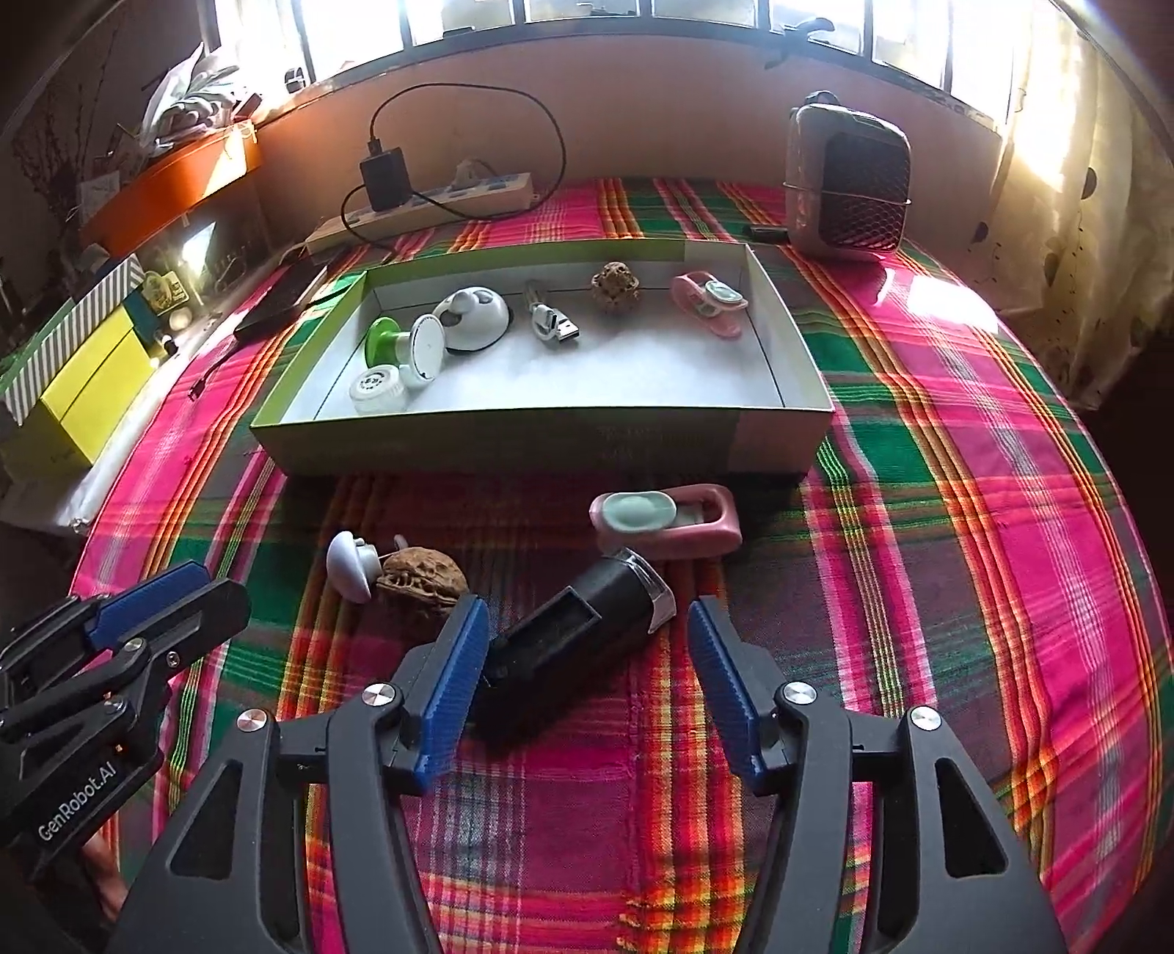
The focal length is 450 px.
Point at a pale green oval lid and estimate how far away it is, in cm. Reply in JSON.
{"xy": [665, 518], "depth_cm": 13.5}
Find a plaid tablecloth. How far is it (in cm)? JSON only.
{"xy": [954, 558], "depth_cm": 13.7}
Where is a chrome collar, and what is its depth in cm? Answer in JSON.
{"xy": [662, 594], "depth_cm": 12.4}
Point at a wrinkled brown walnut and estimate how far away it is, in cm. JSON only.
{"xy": [423, 580], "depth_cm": 12.8}
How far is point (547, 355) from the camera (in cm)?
22.1
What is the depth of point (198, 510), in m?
0.183
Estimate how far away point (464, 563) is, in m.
0.156
